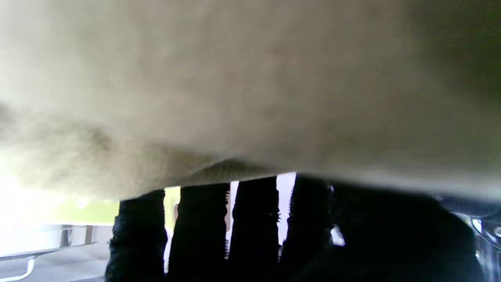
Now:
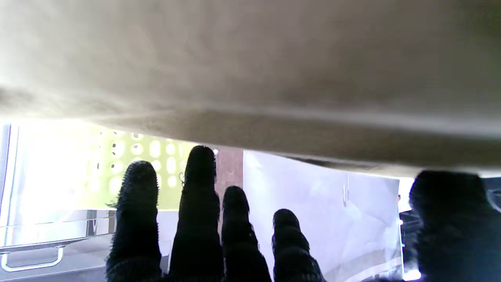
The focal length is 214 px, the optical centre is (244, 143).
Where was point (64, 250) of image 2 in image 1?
[35, 261]
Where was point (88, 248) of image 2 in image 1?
[61, 260]
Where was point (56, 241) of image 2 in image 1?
[28, 252]
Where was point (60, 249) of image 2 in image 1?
[31, 261]
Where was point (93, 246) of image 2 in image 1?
[66, 258]
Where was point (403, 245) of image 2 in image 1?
hidden
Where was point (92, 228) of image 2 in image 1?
[67, 239]
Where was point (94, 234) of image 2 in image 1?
[68, 245]
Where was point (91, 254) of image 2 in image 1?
[64, 267]
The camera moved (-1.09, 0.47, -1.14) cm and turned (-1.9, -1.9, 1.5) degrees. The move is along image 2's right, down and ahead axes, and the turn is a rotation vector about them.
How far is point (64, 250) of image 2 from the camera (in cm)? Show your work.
Match in image 1: (35, 261)
Lens distortion: too large to triangulate
Estimated depth ~ 40.1 cm
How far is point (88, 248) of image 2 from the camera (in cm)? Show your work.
Match in image 1: (61, 260)
Lens distortion: small
Without the rotation = (61, 260) rotated by (1.9, 1.9, -1.5) degrees = (79, 252)
Disparity in x = 79 - 88 = -9 px, too small to triangulate
Estimated depth ~ 41.9 cm
